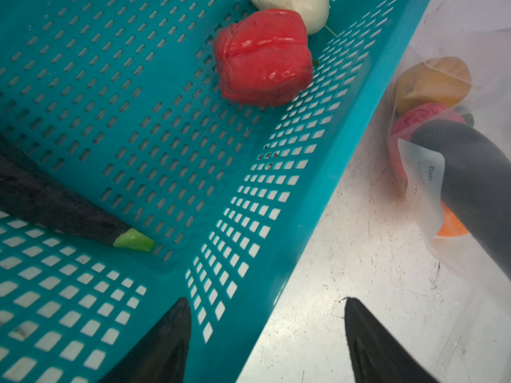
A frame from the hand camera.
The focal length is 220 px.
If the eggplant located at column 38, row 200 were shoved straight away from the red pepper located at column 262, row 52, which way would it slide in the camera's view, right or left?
left

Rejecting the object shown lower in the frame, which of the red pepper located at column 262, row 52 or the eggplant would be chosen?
the red pepper

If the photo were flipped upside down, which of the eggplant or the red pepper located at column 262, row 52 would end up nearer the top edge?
the eggplant

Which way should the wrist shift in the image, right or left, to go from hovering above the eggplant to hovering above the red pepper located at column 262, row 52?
right

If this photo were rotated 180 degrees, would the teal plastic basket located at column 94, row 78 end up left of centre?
no

